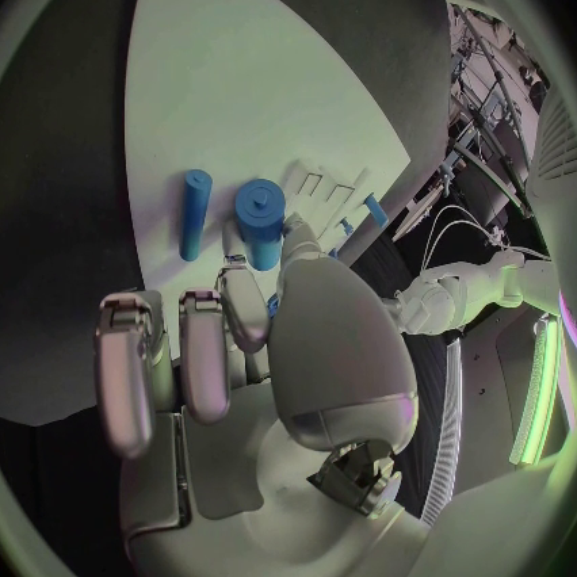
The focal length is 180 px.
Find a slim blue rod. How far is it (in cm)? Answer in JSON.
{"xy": [194, 213], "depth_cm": 8.6}
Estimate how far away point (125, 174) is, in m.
0.064
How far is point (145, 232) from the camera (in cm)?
9.0
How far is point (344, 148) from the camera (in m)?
0.137
